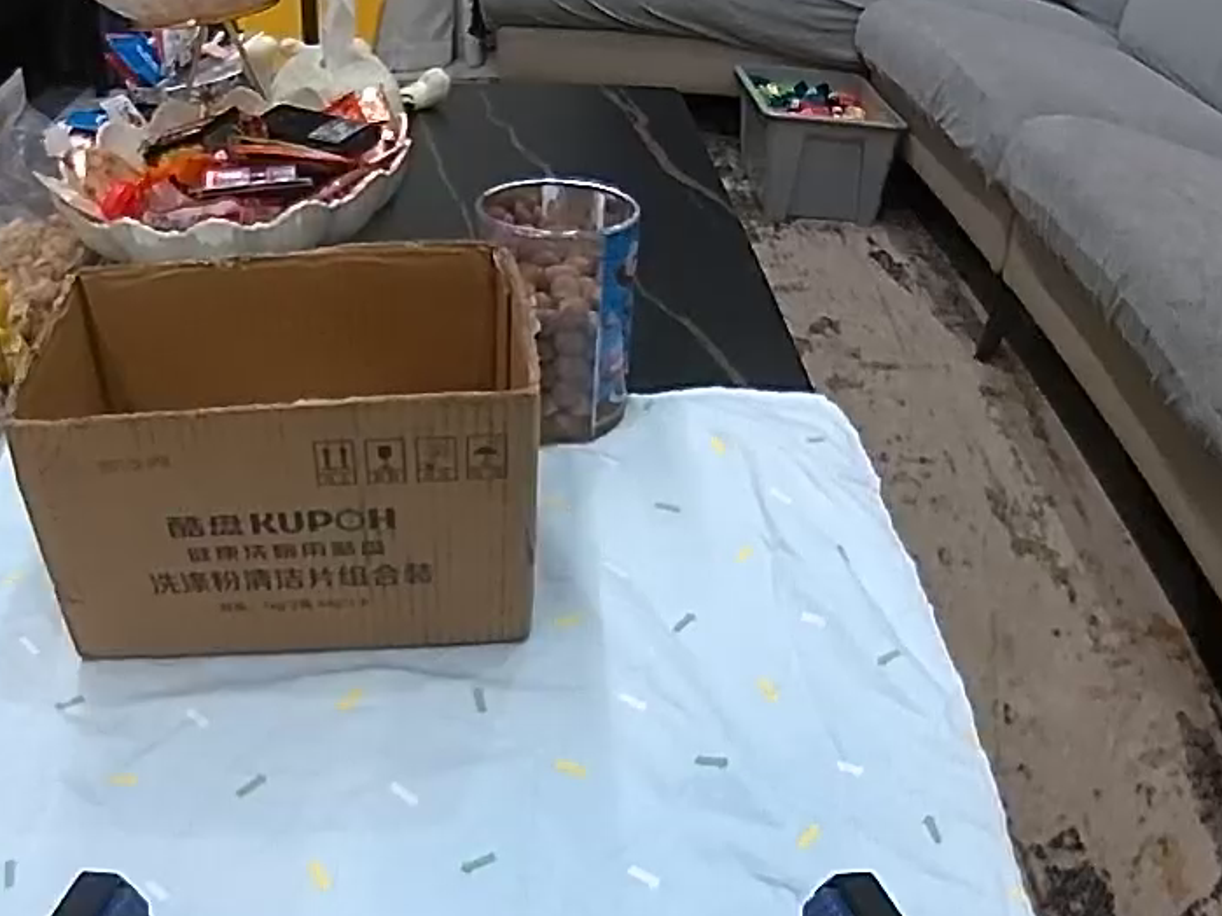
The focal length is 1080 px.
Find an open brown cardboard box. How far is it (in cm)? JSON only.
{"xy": [287, 457], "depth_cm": 44.6}
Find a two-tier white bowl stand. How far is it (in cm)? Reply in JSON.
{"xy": [226, 159], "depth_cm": 70.6}
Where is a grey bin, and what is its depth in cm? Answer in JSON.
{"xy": [817, 142], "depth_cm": 171.7}
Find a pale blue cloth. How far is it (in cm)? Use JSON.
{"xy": [322, 859], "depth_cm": 44.8}
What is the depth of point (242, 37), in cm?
109.3
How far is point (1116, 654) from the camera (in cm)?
105.3
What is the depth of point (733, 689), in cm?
51.2
